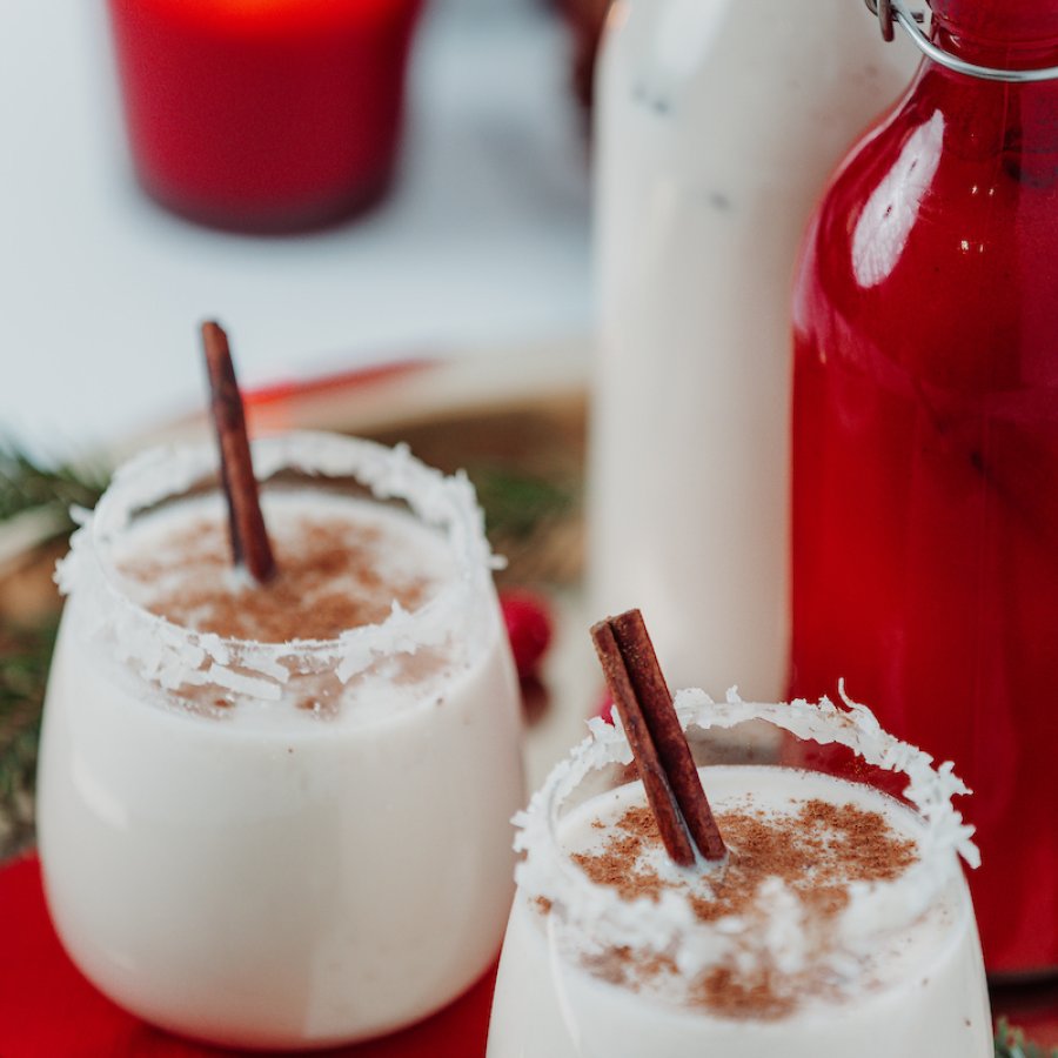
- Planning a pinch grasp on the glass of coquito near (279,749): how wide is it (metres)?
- 0.085m.
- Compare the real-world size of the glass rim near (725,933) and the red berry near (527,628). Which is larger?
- The glass rim.
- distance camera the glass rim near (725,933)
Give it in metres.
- 0.426m.
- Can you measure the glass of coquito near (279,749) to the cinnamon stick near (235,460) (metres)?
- 0.059m.
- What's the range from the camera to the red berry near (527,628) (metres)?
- 0.623m.
